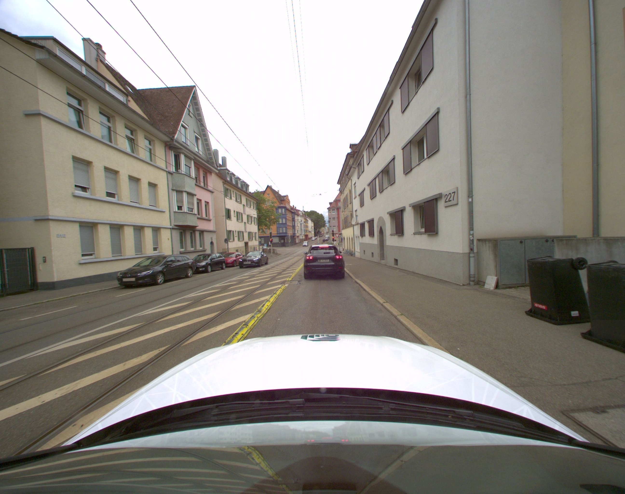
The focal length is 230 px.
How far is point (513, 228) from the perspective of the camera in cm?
704

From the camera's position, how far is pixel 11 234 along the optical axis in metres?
10.6

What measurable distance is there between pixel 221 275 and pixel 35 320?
30.7 feet

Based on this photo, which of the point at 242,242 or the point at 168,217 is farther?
the point at 242,242

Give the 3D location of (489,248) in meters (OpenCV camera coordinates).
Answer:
(4.79, 0.08, 6.49)

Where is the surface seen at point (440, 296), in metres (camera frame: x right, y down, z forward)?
(3.24, 1.31, 6.13)

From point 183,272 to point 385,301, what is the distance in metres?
12.5

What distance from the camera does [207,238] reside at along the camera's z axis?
1006 inches

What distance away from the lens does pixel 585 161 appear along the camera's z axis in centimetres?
635

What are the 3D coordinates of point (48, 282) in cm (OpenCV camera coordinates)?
(-1212, 164, 1056)

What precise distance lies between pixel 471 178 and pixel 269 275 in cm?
1096

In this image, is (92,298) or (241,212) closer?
(92,298)

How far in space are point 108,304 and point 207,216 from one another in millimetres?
20221

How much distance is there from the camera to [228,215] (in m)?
32.6

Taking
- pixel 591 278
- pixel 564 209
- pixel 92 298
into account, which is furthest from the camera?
pixel 92 298

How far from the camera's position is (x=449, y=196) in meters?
7.46

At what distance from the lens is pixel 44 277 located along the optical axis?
10541 millimetres

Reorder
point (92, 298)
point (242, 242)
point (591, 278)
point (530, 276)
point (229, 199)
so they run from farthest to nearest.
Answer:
point (242, 242) > point (229, 199) > point (92, 298) > point (530, 276) > point (591, 278)

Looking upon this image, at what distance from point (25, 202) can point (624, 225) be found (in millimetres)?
21104

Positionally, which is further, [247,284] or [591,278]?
[247,284]

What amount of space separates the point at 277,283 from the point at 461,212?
7.51m

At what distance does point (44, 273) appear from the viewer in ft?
34.6

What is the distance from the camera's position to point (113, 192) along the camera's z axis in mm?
14139
